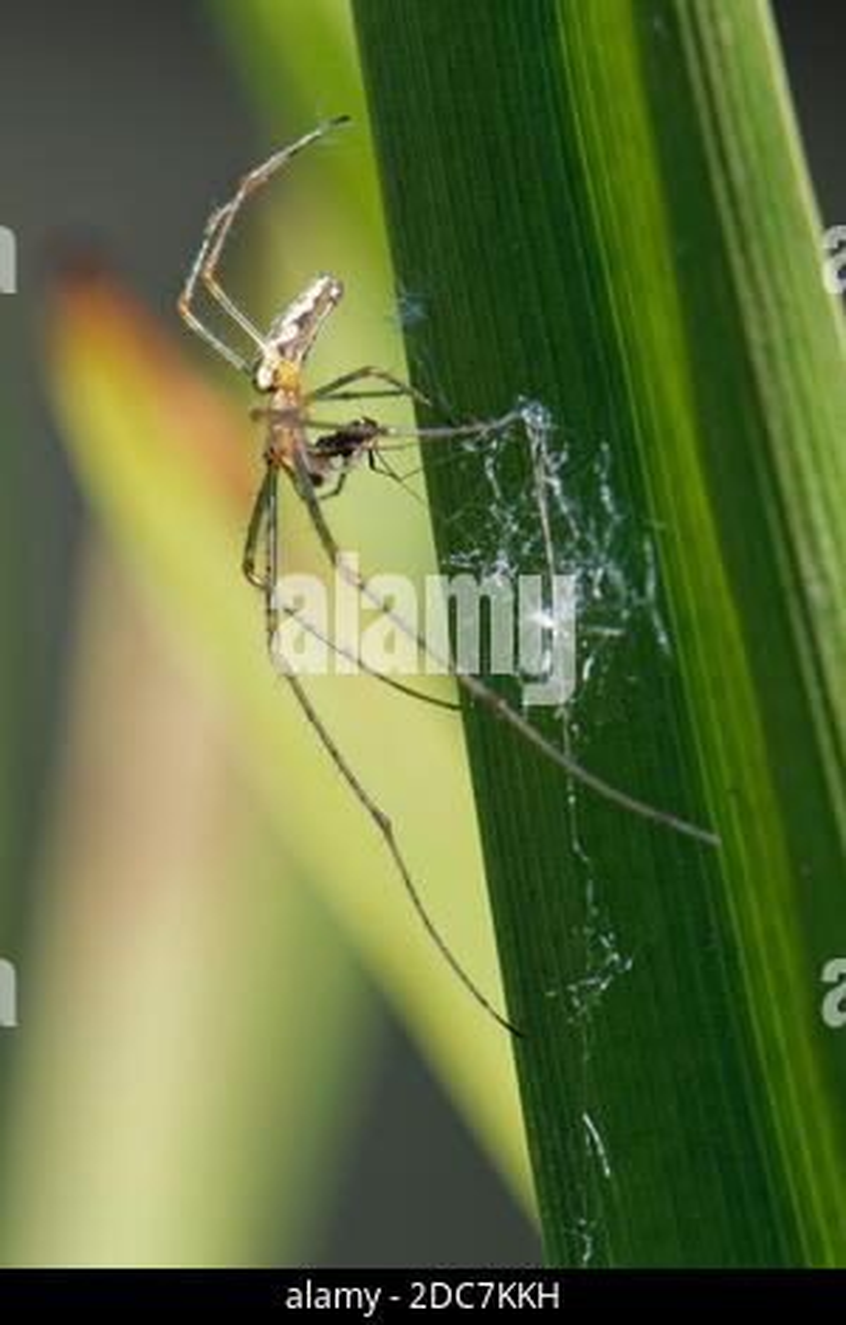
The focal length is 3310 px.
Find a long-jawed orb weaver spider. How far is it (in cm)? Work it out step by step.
Pixel: (331, 463)
Edges: (229, 201), (509, 1030)
Span in the image = √((509 − 229)² + (1030 − 201)²) = 875 px
Physical span ≈ 3.7 cm
Distance from the camera = focal length × physical span / span in the image = 3310 × 3.7 / 875 = 14.0 cm
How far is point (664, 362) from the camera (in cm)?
10.4
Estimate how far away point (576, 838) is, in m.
0.109
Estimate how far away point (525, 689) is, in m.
0.114
